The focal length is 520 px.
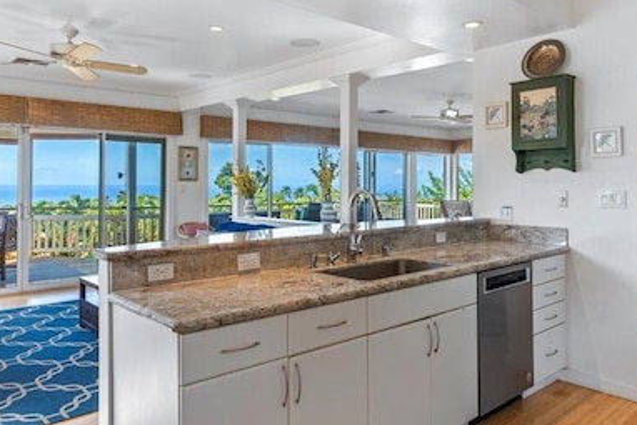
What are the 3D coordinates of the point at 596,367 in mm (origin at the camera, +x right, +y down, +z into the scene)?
(1793, 992, 3325)

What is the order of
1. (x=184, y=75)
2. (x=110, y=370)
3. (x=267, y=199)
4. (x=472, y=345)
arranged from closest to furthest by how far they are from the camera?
1. (x=110, y=370)
2. (x=472, y=345)
3. (x=184, y=75)
4. (x=267, y=199)

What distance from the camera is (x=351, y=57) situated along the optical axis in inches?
193

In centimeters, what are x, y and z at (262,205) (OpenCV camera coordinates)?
(-93, -13, 885)

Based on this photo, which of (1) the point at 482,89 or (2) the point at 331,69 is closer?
(1) the point at 482,89

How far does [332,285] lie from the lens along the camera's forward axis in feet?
7.23

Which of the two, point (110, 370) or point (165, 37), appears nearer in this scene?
point (110, 370)

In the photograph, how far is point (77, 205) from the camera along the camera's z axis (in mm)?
7066

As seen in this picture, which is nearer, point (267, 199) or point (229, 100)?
point (229, 100)

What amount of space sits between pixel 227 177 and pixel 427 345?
6.53m

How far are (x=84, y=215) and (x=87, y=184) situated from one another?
427 mm

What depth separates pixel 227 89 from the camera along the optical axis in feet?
21.5

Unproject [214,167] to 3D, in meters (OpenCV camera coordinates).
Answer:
(-1.65, -0.74, 8.34)

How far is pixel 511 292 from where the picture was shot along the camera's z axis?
2.92 metres

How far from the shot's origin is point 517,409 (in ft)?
10.0

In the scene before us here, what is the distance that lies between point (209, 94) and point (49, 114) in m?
1.94

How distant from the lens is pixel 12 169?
21.4 ft

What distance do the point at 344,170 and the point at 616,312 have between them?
2578mm

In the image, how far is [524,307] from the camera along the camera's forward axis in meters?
3.03

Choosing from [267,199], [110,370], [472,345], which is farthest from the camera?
[267,199]

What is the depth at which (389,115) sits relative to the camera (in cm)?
952

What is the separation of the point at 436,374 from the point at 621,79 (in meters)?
2.16

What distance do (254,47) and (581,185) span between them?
316cm
